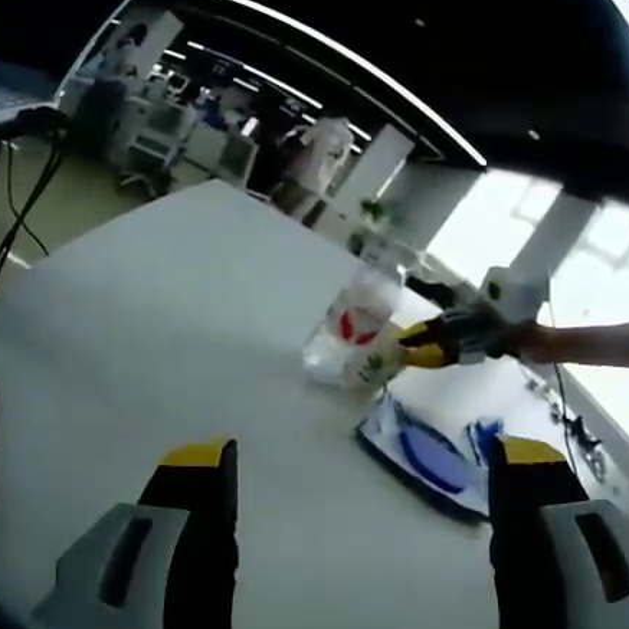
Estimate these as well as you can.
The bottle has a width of 6 centimeters.
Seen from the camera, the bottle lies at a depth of 31 centimeters.
